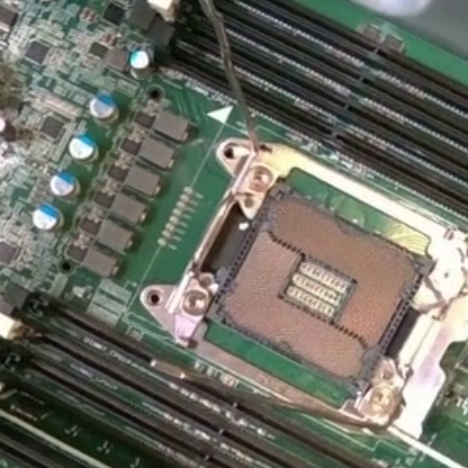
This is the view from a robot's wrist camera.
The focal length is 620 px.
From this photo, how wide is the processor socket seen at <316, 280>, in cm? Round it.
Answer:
Around 9 centimeters
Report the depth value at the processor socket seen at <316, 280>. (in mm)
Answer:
Around 210 millimeters
